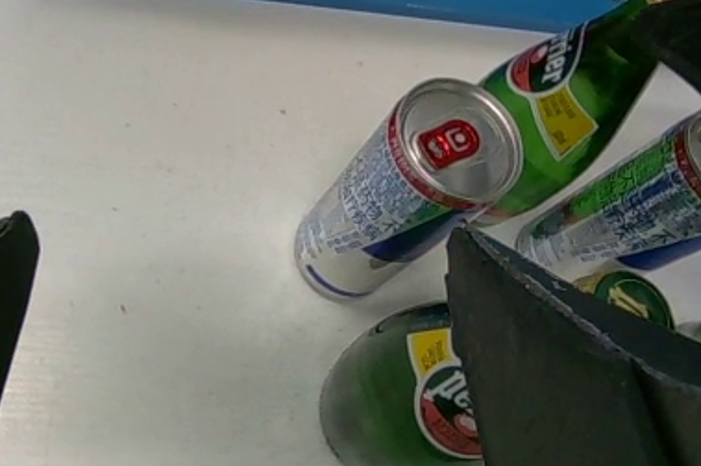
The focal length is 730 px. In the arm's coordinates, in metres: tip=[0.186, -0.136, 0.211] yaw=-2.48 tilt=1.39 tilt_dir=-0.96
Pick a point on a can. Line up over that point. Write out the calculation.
Can: pixel (441, 159)
Where the gripper would land: (128, 403)
Error right in the image: about 0.090 m
Error up in the image: about 0.069 m
Image right, in the arm's axes = (cos(yaw), sin(yaw)) = (cos(-2.48), sin(-2.48)) = (-0.789, -0.614)
Image up, in the arm's axes = (-sin(yaw), cos(yaw)) = (0.614, -0.789)
Move = error right * image right + error up * image up = 0.090 * (-0.789, -0.614) + 0.069 * (0.614, -0.789) = (-0.029, -0.110) m
Goal = tip + move = (0.186, -0.136) + (-0.029, -0.110) = (0.157, -0.246) m
Length of the move = sqrt((-0.029)^2 + (-0.110)^2) = 0.114 m
Already lined up (within 0.02 m)? 0.114 >= 0.02, so no
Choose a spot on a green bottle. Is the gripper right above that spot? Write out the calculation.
Green bottle: pixel (572, 85)
Where the gripper would land: (128, 403)
Error right in the image: about 0.159 m
Error up in the image: about 0.117 m
Image right, in the arm's axes = (cos(yaw), sin(yaw)) = (cos(-2.48), sin(-2.48)) = (-0.789, -0.614)
Image up, in the arm's axes = (-sin(yaw), cos(yaw)) = (0.614, -0.789)
Move = error right * image right + error up * image up = 0.159 * (-0.789, -0.614) + 0.117 * (0.614, -0.789) = (-0.054, -0.190) m
Goal = tip + move = (0.186, -0.136) + (-0.054, -0.190) = (0.132, -0.326) m
Length of the move = sqrt((-0.054)^2 + (-0.190)^2) = 0.198 m
Lined up (within 0.02 m)? 0.198 >= 0.02, so no
